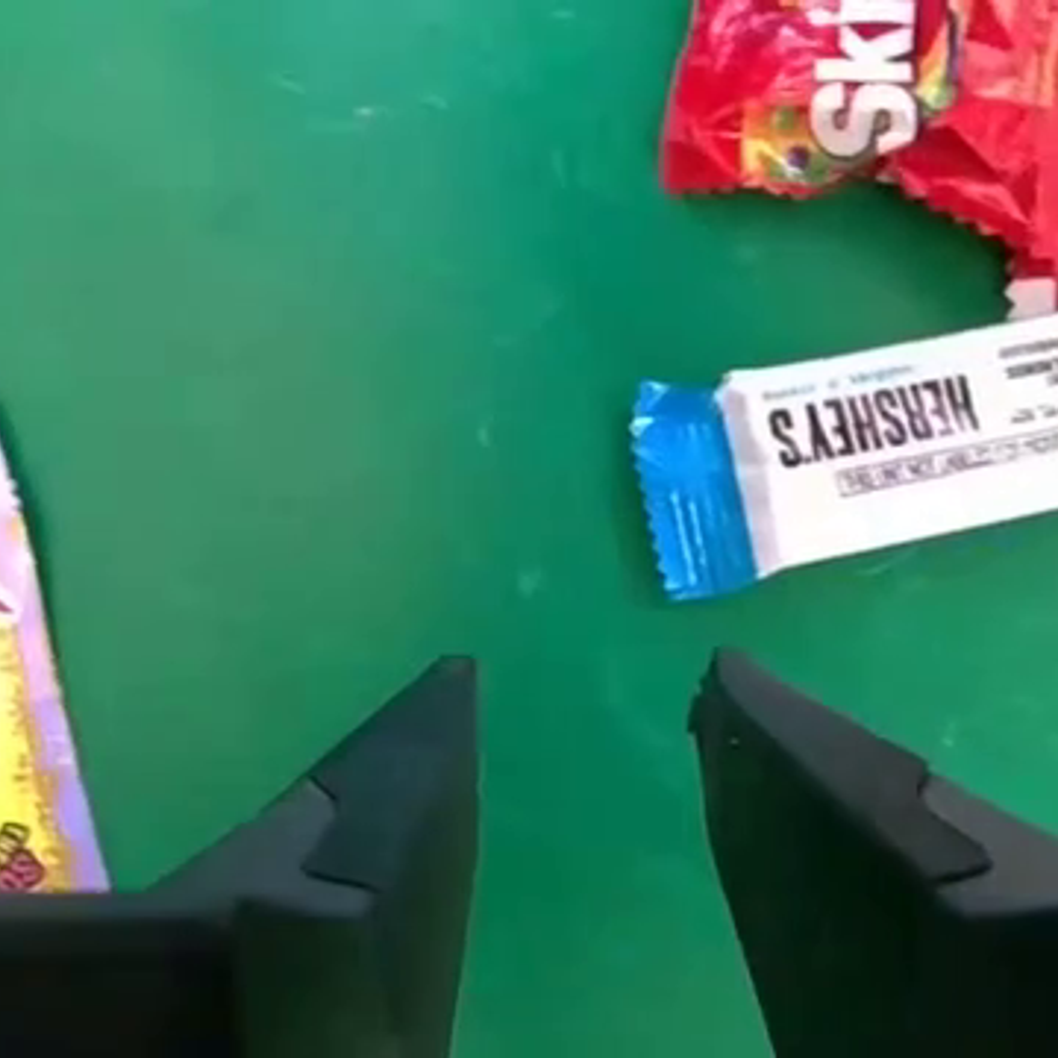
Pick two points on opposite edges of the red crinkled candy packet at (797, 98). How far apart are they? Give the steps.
Actual span: about 4.1 cm
Edges: (671, 98), (950, 98)
Span in pixels = 950 - 671 = 279 px
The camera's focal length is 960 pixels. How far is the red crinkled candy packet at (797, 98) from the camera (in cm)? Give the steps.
Distance = focal length * actual span / span in pixels = 960 * 4.1 / 279 = 14.1 cm
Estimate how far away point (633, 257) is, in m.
0.148
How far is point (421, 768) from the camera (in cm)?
7.3
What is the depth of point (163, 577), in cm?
13.7
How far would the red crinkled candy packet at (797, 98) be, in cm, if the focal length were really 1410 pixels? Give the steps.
Distance = focal length * actual span / span in pixels = 1410 * 4.1 / 279 = 20.7 cm
